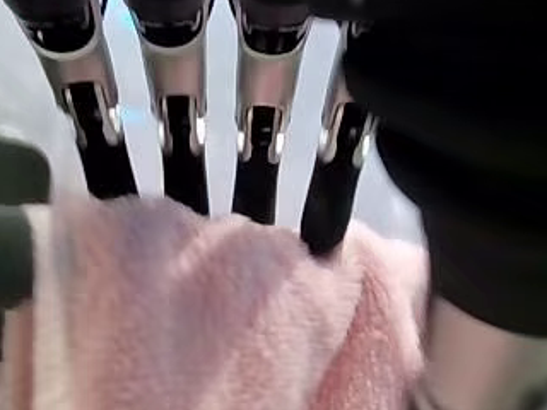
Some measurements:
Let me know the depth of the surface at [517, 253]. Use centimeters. 7.0
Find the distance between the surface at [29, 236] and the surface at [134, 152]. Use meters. 0.089
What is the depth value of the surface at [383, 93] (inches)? 2.6
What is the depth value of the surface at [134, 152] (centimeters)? 22.2
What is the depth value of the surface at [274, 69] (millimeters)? 143
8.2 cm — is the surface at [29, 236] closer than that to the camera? No
